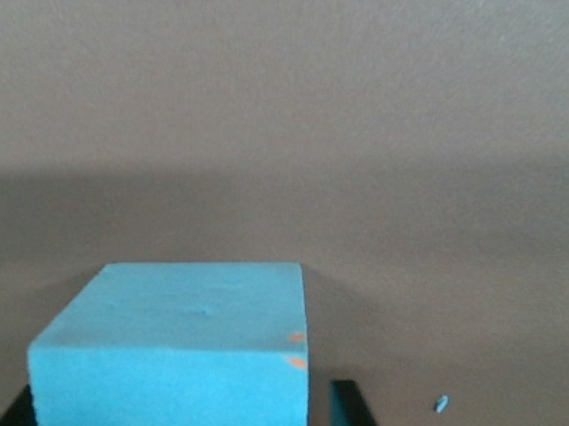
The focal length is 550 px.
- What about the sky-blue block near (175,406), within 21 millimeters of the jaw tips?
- no
